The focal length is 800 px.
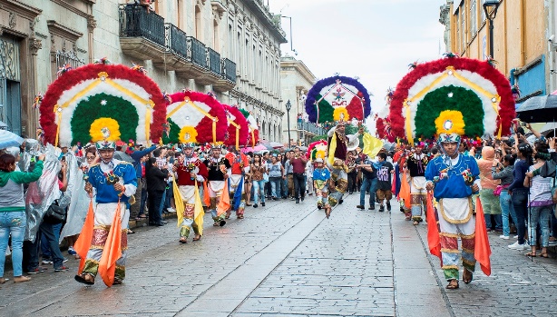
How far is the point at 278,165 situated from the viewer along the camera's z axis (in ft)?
96.9

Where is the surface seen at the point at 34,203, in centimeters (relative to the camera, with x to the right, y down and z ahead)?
(-352, 64, 1155)

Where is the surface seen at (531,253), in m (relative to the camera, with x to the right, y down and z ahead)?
(3.76, 1.42, 11.92)

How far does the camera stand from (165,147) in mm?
19250

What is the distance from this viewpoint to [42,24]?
770 inches

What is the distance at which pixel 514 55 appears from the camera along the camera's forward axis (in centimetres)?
2919

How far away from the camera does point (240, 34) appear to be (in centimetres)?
4562

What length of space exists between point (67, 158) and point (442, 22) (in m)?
51.4

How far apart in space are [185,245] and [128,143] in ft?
9.66

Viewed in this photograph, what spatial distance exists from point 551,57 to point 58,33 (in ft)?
44.3

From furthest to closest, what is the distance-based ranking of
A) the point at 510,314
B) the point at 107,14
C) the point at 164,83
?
1. the point at 164,83
2. the point at 107,14
3. the point at 510,314

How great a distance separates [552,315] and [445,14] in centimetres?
5219

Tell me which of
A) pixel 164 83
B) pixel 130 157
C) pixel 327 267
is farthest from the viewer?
pixel 164 83

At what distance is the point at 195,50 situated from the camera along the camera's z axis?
3195 cm

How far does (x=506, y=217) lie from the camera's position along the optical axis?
14398mm

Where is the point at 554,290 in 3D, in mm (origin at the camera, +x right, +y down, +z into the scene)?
(3142, 1496, 9102)

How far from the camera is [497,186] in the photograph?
15.1m

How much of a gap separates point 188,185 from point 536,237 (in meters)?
6.15

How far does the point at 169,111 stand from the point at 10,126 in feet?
12.8

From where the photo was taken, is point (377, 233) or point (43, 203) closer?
point (43, 203)

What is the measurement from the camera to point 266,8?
52.9m

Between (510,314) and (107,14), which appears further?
(107,14)

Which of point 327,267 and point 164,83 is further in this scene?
point 164,83
